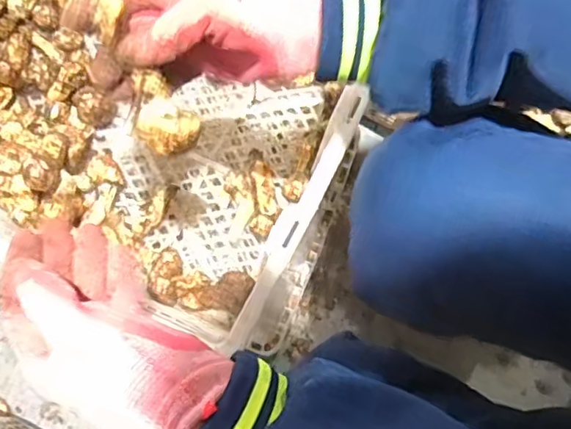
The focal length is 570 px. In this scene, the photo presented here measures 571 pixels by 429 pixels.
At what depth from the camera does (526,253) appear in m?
0.341

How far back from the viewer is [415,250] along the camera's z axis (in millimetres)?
361

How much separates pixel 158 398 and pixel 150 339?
29 millimetres

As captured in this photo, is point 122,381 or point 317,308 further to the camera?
point 317,308

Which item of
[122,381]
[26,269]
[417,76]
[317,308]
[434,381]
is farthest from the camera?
[317,308]

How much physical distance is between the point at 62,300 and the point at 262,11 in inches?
7.85

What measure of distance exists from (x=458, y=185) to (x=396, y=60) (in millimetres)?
84

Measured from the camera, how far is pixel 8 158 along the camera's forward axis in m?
0.554

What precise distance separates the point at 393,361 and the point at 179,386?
0.641 ft

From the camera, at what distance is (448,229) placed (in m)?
0.349

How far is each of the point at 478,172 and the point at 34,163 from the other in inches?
15.82

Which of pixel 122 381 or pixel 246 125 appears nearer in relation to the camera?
pixel 122 381

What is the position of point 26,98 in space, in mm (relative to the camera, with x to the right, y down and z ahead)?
(-295, -131, 652)

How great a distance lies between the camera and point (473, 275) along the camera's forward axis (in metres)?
0.353

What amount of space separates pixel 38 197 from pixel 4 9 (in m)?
0.225

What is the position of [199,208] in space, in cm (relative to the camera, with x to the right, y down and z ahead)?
(-9.4, -0.7, 62.3)

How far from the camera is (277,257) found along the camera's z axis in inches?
17.89

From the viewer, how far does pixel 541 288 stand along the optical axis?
0.342 metres

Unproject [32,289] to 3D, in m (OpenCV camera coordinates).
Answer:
(-0.125, 0.037, 0.284)

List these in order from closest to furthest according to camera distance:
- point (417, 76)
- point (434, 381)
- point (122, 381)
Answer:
1. point (122, 381)
2. point (417, 76)
3. point (434, 381)

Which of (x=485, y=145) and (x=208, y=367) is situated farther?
(x=485, y=145)

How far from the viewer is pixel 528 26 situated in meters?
0.308

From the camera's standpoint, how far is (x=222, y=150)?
2.095ft
